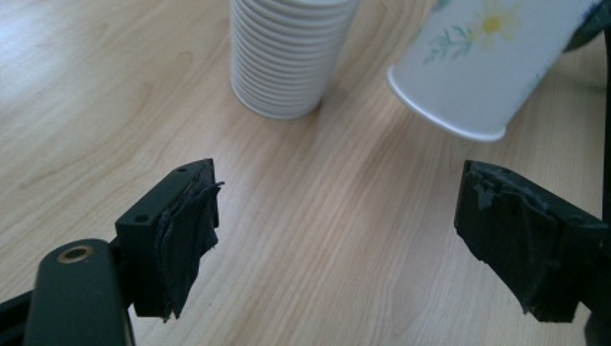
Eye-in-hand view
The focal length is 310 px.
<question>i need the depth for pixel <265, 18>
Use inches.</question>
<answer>I'd say 6.2 in.</answer>
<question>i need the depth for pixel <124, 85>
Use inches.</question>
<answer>I'd say 8.5 in.</answer>
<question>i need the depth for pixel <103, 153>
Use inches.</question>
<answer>I'd say 7.5 in.</answer>
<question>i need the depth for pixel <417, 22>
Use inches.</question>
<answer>I'd say 12.5 in.</answer>
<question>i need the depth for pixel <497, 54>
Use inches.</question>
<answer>I'd say 5.3 in.</answer>
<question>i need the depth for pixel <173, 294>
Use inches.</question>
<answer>I'd say 2.8 in.</answer>
